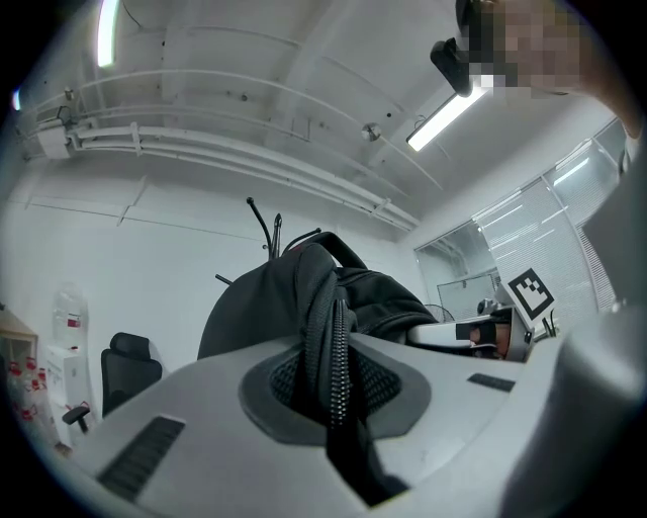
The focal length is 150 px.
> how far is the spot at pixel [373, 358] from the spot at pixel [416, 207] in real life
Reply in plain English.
Going straight from the spot at pixel [416, 207] to the spot at pixel [373, 358] covers 2.99 meters.
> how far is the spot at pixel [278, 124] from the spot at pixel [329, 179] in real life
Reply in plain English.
Going straight from the spot at pixel [329, 179] to the spot at pixel [278, 124] covers 1.21 meters.
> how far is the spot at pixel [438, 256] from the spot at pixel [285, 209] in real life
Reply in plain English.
Going straight from the spot at pixel [285, 209] to the spot at pixel [438, 256] covers 2.36 meters.
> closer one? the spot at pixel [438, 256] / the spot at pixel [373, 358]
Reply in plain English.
Looking at the spot at pixel [438, 256] and the spot at pixel [373, 358], the camera sits closer to the spot at pixel [373, 358].
